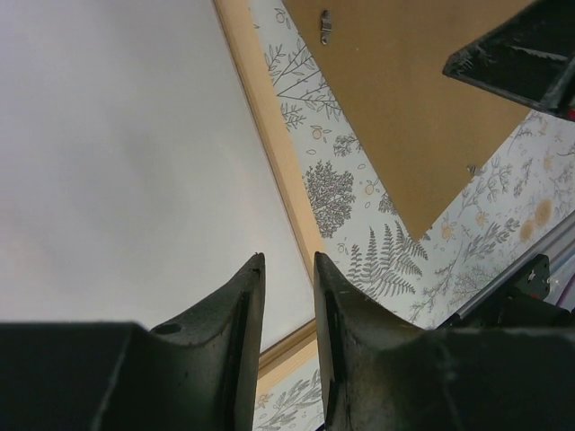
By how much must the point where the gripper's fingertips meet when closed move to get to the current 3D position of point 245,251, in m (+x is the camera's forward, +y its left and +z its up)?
(0.110, 0.033, -0.006)

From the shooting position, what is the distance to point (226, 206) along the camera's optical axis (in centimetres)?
24.5

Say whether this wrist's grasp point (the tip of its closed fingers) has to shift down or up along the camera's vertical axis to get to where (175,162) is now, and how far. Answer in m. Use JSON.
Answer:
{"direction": "up", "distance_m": 0.054}

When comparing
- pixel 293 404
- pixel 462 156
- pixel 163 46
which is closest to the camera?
pixel 163 46

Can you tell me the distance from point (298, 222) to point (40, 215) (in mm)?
157

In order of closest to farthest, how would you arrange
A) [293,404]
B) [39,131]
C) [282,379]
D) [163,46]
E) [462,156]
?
[39,131] → [163,46] → [282,379] → [293,404] → [462,156]

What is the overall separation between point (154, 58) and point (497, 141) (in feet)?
1.15

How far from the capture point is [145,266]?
0.23 m

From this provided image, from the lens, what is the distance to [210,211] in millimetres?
240

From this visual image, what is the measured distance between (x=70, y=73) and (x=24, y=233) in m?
0.09

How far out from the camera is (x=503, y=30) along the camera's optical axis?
0.20m

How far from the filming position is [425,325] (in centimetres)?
38.6

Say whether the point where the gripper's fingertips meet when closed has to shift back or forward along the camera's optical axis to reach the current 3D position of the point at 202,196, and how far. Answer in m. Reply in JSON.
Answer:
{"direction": "forward", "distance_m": 0.086}

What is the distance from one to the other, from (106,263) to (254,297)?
6.02 inches

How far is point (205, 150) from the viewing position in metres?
0.23

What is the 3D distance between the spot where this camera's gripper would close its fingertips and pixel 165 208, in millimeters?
113

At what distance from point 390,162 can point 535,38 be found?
0.458ft

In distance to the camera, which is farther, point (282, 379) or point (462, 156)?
point (462, 156)

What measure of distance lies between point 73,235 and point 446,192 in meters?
0.33

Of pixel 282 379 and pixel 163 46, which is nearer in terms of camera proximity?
pixel 163 46

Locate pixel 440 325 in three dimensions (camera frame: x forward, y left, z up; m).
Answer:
(0.400, -0.169, -0.124)

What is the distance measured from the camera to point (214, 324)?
7.6 cm

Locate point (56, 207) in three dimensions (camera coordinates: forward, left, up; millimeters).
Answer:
(195, 133, 5)

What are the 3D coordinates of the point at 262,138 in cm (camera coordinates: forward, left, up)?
(23.9, 2.0, 5.3)

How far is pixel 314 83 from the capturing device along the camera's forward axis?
0.849ft

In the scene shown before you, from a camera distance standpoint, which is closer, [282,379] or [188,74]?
[188,74]

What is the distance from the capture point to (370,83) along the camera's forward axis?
281mm
